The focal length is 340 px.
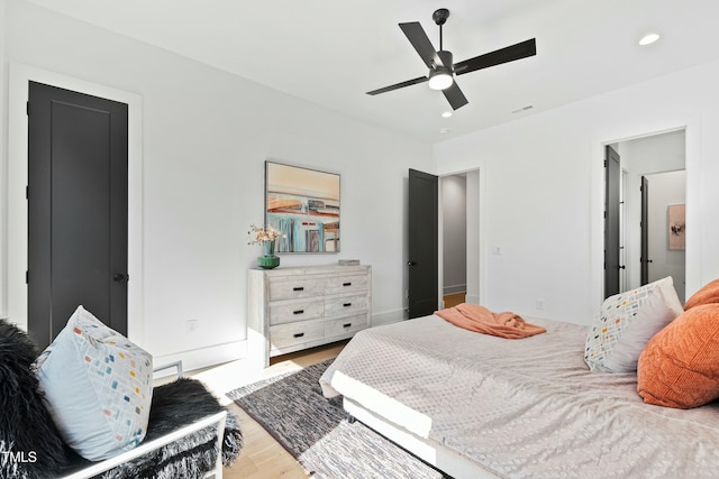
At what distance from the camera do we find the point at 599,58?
9.80 ft

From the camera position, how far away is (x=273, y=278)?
318cm

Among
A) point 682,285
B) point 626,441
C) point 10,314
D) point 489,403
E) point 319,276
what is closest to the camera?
point 626,441

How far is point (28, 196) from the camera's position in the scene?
7.66ft

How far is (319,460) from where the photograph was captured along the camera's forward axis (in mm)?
1798

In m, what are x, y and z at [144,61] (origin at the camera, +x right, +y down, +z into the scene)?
(-1.80, -1.49, 2.83)

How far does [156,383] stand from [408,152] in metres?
4.15

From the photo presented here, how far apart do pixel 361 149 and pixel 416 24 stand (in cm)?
253

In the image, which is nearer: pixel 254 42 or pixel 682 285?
pixel 254 42

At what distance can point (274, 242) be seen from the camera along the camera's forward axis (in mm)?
3387

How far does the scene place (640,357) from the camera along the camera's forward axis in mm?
1422

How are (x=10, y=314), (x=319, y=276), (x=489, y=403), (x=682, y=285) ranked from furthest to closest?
(x=682, y=285), (x=319, y=276), (x=10, y=314), (x=489, y=403)

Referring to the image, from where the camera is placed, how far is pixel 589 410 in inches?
48.4

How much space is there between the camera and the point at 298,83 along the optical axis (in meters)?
3.49

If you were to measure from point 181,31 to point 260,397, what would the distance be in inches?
114

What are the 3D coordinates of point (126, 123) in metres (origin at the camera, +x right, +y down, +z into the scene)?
(-1.89, -0.94, 2.75)

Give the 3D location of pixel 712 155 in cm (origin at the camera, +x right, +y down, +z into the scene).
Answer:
(320, -76, 307)

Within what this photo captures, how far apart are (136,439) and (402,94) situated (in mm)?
3627

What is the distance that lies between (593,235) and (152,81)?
4670mm

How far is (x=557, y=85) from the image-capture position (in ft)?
11.5

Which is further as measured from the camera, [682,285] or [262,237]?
[682,285]

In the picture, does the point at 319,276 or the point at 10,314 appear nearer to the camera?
the point at 10,314

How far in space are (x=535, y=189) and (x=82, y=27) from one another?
4748 mm
